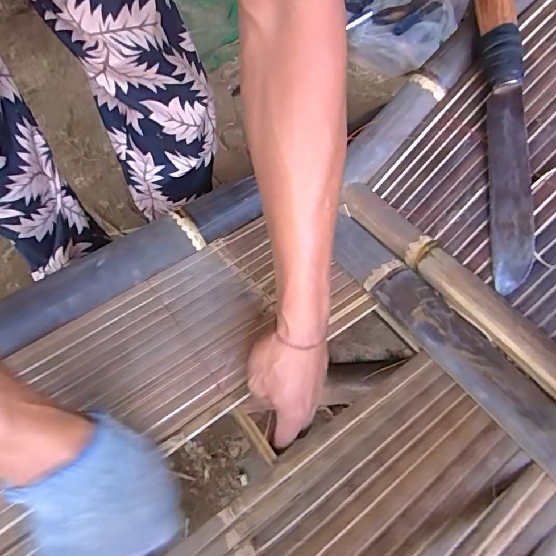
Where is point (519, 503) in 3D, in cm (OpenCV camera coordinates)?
(19.7, 18.3, 34.9)

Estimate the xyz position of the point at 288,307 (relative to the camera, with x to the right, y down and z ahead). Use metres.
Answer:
(0.009, 0.023, 0.336)

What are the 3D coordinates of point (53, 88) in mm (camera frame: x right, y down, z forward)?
(-666, -563, 1285)

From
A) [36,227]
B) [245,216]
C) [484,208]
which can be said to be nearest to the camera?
[484,208]

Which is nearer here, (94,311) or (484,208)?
(484,208)

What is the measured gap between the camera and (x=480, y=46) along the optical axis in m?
0.435

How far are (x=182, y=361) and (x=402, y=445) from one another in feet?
0.728

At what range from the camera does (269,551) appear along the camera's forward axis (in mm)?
340

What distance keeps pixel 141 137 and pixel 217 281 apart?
0.876ft

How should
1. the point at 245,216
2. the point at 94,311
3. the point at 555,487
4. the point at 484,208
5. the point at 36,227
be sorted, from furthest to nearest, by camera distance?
the point at 36,227 → the point at 245,216 → the point at 94,311 → the point at 484,208 → the point at 555,487

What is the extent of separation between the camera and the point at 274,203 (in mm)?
315

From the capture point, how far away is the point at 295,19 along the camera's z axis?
252mm

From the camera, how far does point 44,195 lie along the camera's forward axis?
63.5 cm

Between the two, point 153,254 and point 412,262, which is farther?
point 153,254

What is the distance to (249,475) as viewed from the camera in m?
0.682

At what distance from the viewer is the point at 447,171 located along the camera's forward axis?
1.500 ft

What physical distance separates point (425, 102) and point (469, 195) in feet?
0.411

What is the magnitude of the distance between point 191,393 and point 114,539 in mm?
132

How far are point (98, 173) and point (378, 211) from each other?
0.818 m

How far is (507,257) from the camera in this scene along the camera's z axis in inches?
16.11

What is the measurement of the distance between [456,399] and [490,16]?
38.7 centimetres

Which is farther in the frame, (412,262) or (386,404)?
(412,262)

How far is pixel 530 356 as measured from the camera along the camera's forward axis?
0.381m
